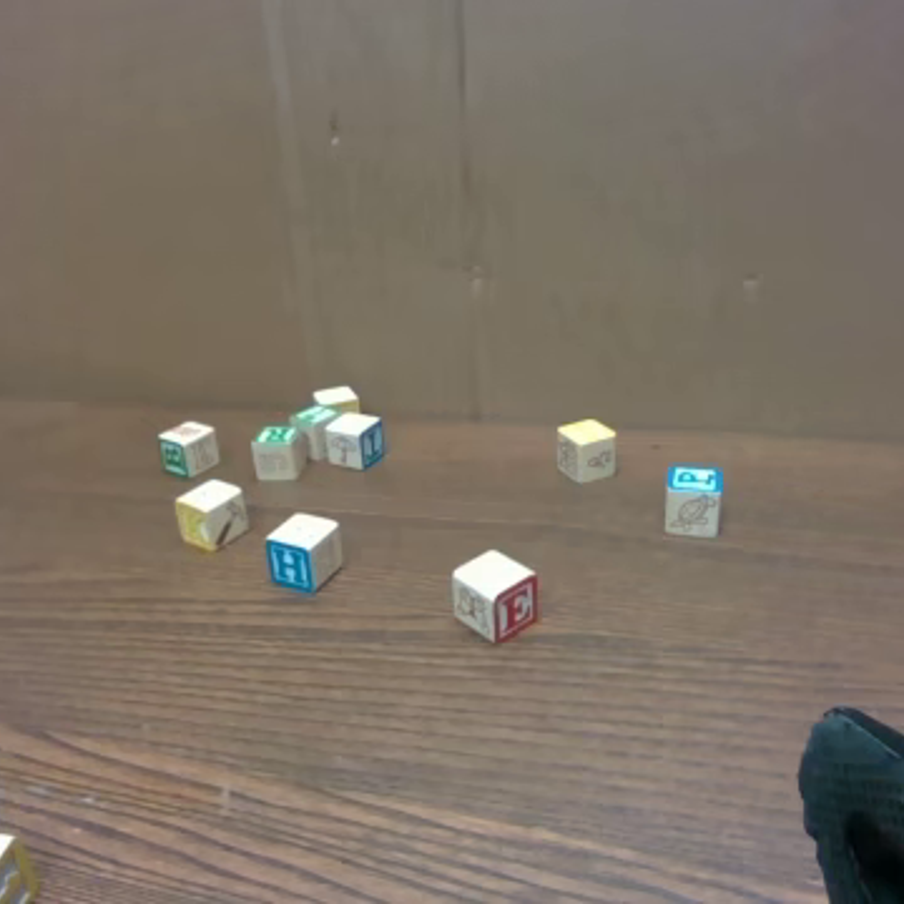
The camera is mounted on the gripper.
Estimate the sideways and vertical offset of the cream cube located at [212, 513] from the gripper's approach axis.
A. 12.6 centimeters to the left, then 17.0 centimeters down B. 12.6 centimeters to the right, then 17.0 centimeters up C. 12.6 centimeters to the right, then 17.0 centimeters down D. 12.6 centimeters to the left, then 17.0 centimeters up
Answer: A
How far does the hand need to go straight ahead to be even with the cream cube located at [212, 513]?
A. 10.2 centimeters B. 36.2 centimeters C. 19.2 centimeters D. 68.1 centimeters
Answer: B
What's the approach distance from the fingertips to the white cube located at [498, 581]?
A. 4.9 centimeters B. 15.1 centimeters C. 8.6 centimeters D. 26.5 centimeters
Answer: D
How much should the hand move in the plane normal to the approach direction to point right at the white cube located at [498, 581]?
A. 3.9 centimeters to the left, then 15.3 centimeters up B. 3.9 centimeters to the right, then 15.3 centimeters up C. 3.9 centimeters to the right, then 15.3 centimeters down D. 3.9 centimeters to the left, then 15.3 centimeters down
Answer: C
